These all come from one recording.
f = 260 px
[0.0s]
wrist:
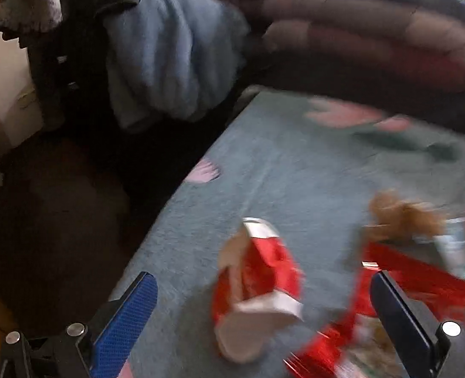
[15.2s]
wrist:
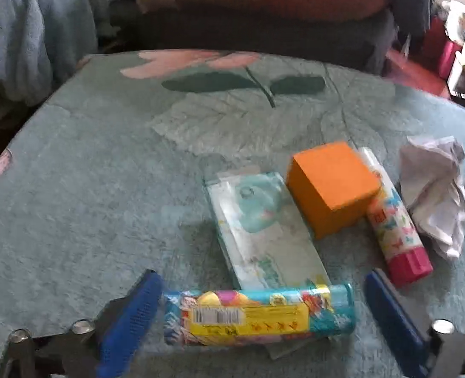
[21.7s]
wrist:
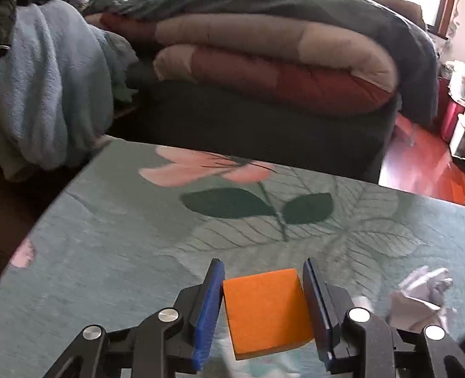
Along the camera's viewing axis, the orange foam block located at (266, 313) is 10.3cm out.
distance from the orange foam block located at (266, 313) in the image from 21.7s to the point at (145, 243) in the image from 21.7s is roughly 15.2cm
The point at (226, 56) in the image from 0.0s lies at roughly 54.3cm from the camera.
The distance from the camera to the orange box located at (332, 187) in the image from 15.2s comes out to 11.3cm.
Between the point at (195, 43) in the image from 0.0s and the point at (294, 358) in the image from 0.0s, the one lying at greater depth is the point at (195, 43) in the image from 0.0s.
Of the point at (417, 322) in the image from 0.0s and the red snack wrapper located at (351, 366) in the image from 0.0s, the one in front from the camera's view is the point at (417, 322) in the image from 0.0s.
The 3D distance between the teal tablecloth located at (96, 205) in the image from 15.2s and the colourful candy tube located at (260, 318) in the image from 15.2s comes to 11.9cm.
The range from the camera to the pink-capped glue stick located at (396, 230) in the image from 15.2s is 11.5cm.
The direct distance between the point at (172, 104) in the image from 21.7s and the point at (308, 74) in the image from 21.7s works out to 36.0cm.
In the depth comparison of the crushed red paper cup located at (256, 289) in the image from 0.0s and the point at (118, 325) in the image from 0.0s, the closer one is the point at (118, 325) in the image from 0.0s.
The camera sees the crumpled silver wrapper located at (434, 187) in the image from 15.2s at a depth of 12.6cm.
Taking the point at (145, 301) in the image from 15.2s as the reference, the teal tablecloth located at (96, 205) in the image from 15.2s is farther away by 5.5cm.
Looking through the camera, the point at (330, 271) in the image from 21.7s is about 20.9cm away.
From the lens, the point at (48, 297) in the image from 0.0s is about 70.7cm away.
